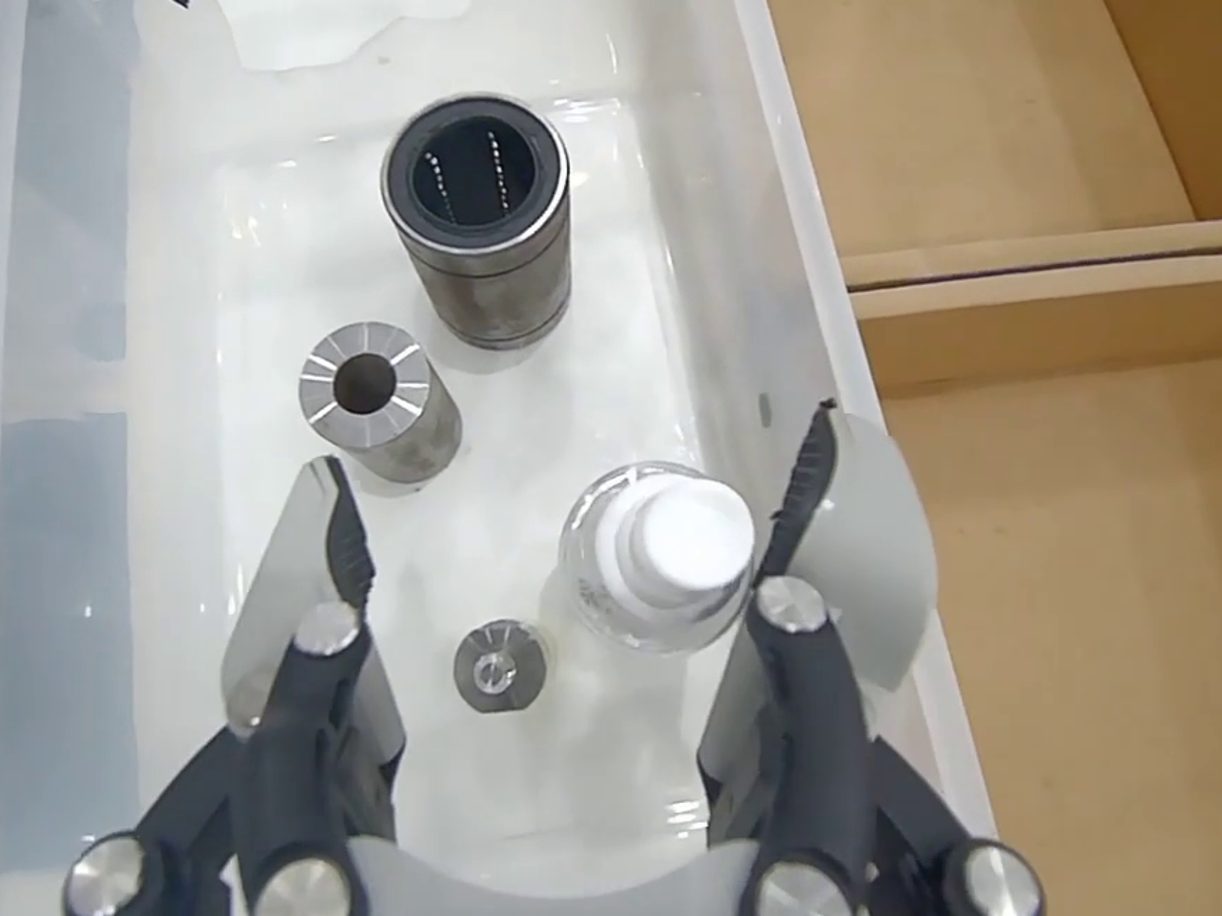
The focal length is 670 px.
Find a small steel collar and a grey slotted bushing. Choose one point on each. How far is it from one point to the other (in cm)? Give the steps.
Small steel collar: pixel (497, 666), depth ≈ 17.2 cm
Grey slotted bushing: pixel (379, 398), depth ≈ 19.9 cm
Gap in the image plane ≈ 8.1 cm
Depth gap = 19.9 - 17.2 = 2.7 cm
Straight-line distance = sqrt(gap in the image plane^2 + depth gap^2) = sqrt(8.1^2 + 2.7^2) = 8.5 cm
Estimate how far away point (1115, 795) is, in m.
0.203
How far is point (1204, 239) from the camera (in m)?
0.174
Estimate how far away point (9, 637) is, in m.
0.135
